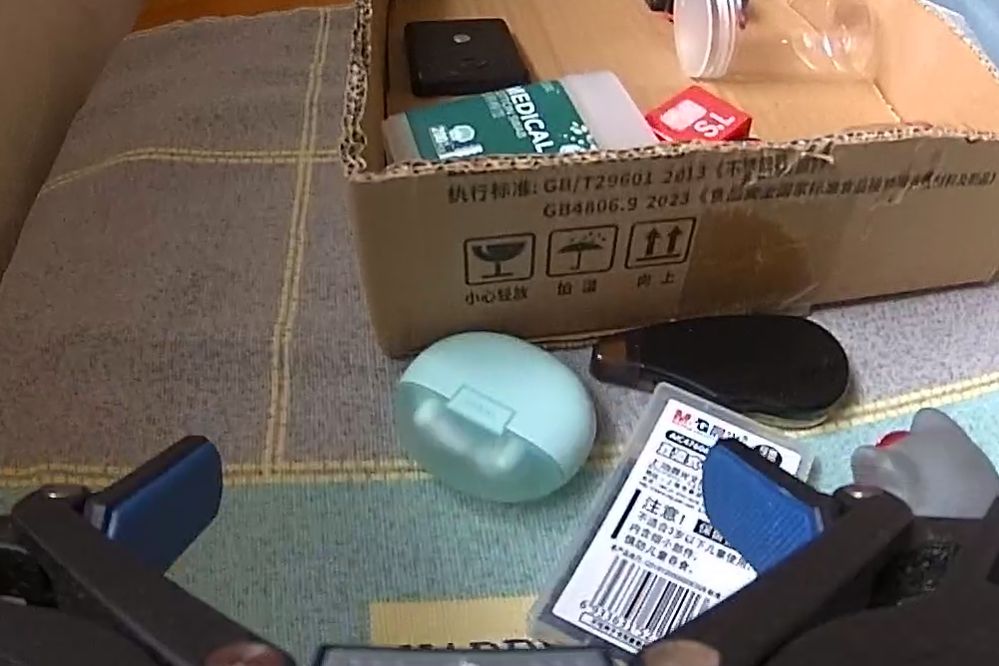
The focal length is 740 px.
The translation of the grey cat figurine near (923, 466) that puts it where the cardboard box near (700, 225) is, in camera coordinates, is 5.0 centimeters left, 6.4 centimeters up and 5.0 centimeters forward.
For the green medical pack near (510, 123) to get to the cardboard box near (700, 225), it must be dragged across the image to the right.
For the green medical pack near (510, 123) to get to the black oval case near (729, 366), it must be dragged across the image to the right.
toward the grey cat figurine near (923, 466), the camera-relative depth direction for the black flat case near (465, 56): closer
For the mint egg-shaped case near (495, 431) to get to the black oval case near (729, 366), it must be dragged across the image to the right.
Pushing the mint egg-shaped case near (495, 431) to the black flat case near (465, 56) moves it, in depth from the camera, farther
In terms of distance from the viewer, the grey cat figurine near (923, 466) is, compared with the green medical pack near (510, 123), closer.
